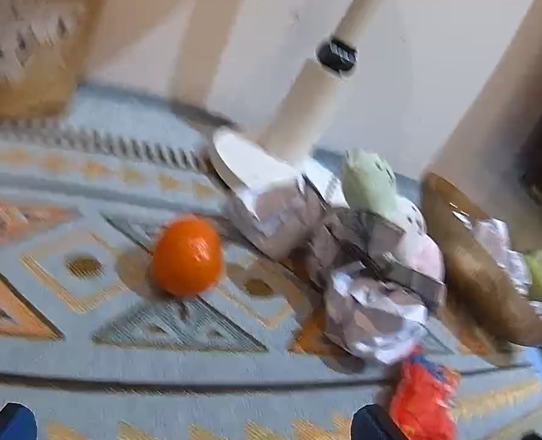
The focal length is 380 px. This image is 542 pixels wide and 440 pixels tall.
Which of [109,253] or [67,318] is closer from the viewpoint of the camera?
[67,318]

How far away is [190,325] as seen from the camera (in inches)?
6.70

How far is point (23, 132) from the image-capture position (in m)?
0.232

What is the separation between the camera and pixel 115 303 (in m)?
0.157

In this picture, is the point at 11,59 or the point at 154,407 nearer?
the point at 154,407

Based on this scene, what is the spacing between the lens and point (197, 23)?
32.6cm

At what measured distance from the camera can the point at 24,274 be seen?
14.3 cm

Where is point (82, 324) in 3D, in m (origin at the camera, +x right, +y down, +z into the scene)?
(-0.078, 0.042, 0.139)

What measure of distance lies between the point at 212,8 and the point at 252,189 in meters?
0.205

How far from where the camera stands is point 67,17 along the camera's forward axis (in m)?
0.212

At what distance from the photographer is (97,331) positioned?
0.140m

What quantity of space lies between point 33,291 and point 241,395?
0.342 feet

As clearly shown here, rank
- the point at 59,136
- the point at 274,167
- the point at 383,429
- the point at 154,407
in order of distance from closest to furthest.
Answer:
the point at 383,429 < the point at 154,407 < the point at 59,136 < the point at 274,167

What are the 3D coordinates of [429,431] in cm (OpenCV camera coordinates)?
(9.4, 10.8, 17.2)

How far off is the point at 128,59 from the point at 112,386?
30.9cm

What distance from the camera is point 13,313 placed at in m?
0.124

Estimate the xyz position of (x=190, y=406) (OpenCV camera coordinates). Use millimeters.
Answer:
(-31, 74, 135)

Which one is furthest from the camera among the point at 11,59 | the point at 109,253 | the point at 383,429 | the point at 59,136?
the point at 59,136

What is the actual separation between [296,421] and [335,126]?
368 millimetres

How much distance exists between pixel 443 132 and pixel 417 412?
442mm

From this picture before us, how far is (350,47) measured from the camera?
1.039 ft

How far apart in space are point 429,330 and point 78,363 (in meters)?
0.274

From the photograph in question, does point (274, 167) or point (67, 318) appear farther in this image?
point (274, 167)
